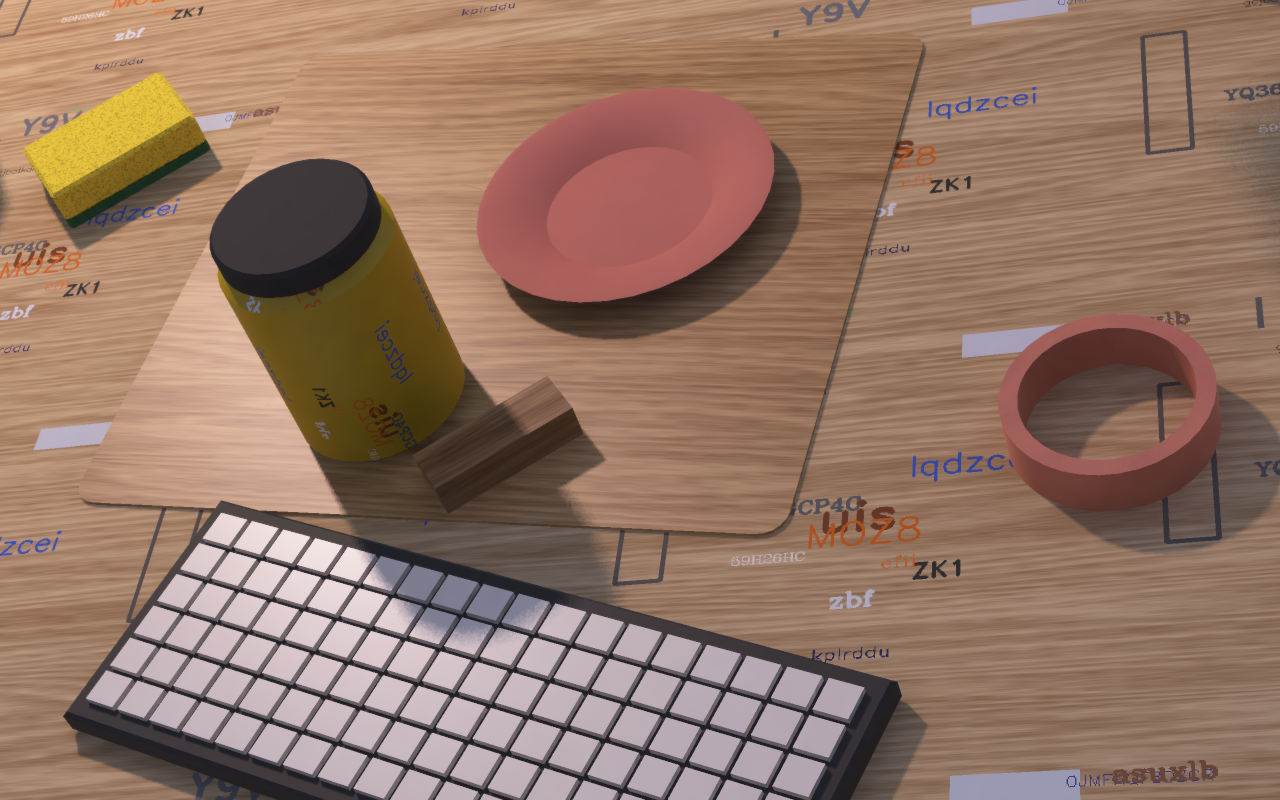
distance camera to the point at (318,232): 1.032 metres
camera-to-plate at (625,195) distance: 1.187 metres
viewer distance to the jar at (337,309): 1.034 metres
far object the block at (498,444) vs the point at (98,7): the point at (98,7)
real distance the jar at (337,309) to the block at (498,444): 0.099 metres
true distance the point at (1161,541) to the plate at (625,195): 0.361 metres
